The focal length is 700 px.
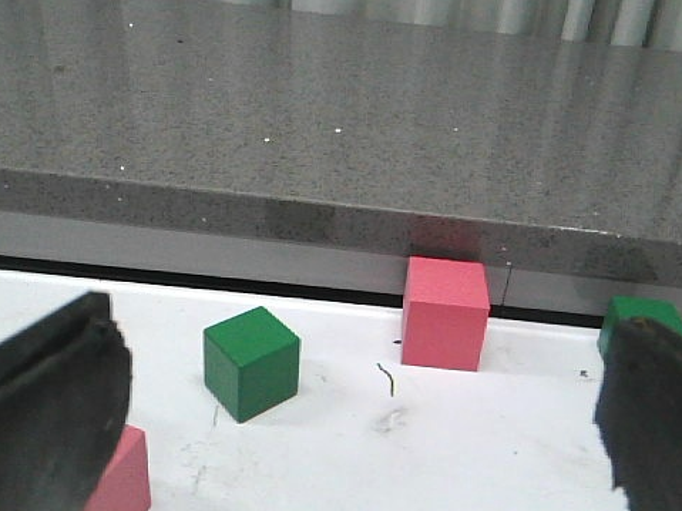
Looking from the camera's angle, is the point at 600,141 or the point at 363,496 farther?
the point at 600,141

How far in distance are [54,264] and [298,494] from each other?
31.3cm

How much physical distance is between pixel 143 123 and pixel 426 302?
12.92 inches

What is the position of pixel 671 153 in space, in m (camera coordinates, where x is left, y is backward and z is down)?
(-0.334, -0.687, -0.103)

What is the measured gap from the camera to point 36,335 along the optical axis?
0.09 m

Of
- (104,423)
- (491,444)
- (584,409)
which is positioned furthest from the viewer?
(584,409)

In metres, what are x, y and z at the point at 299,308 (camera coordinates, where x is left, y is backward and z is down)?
(0.034, -0.588, 0.043)

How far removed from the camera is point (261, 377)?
0.47 m

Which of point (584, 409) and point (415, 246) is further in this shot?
point (415, 246)

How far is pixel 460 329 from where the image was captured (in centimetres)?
51.5

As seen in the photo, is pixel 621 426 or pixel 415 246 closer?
pixel 621 426

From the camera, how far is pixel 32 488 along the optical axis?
0.274 feet

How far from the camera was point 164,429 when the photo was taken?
1.554ft

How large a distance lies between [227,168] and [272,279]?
0.10 m

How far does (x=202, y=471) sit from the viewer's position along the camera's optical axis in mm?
447

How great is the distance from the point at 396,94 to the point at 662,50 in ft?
1.71

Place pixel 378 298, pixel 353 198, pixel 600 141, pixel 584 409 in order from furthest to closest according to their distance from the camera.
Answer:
pixel 600 141
pixel 378 298
pixel 353 198
pixel 584 409

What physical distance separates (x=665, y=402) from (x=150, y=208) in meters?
0.52

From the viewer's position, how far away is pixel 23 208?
1.911 feet

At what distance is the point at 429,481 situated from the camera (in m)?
0.45

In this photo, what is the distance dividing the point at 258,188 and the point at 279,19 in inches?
21.27

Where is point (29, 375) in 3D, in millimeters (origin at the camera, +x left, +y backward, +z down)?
(34, -79, 13)

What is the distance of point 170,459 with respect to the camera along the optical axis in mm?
454
